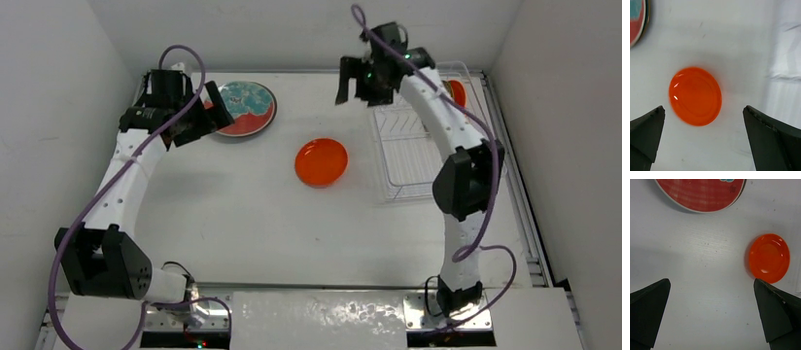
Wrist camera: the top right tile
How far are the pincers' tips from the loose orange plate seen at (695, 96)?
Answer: Around 21.3 centimetres.
